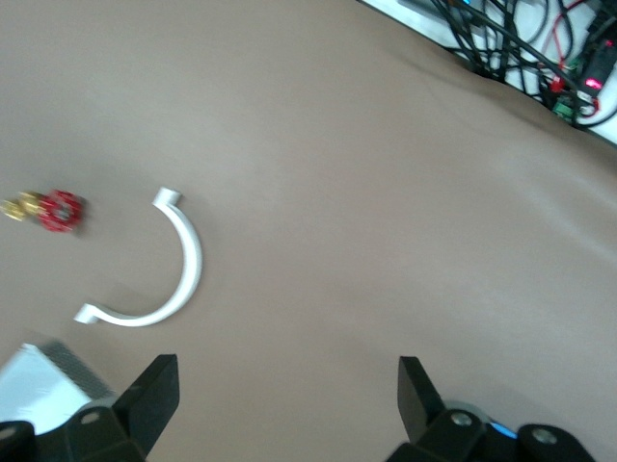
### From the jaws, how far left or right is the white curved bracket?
Should be 16.5 cm left.

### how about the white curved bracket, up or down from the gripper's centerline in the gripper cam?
In the picture, up.

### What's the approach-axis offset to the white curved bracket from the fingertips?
29.1 cm in the pointing direction.

